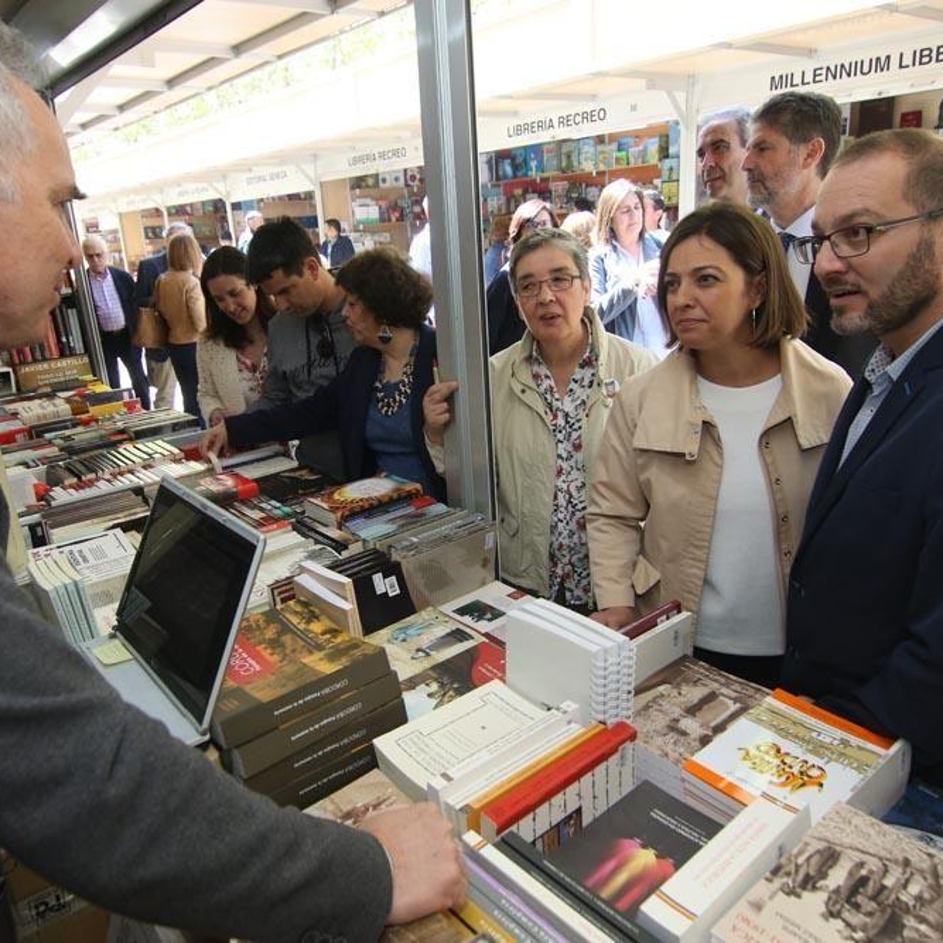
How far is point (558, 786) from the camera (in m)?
1.052
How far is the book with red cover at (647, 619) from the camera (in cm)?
144.9
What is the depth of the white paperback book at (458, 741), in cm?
120.4
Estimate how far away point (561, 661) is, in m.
1.239
